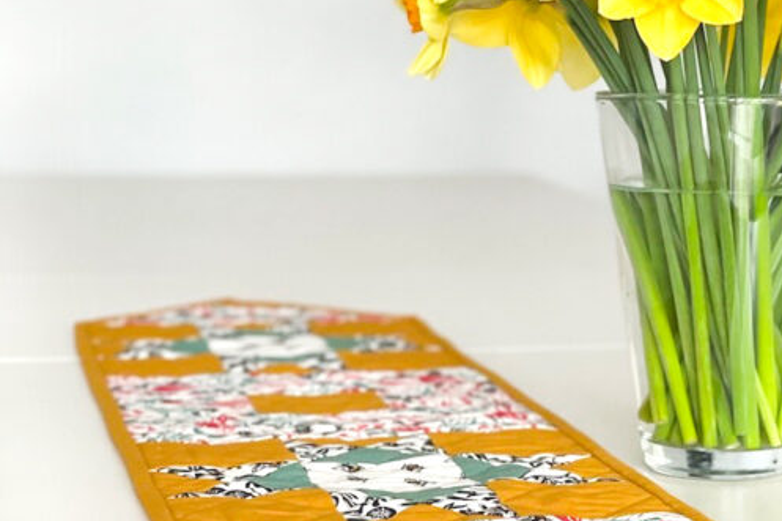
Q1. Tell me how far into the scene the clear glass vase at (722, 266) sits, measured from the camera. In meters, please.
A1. 1.57

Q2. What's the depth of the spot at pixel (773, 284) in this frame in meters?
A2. 1.59

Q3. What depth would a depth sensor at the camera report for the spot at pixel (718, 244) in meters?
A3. 1.57

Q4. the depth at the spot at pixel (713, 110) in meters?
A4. 1.53

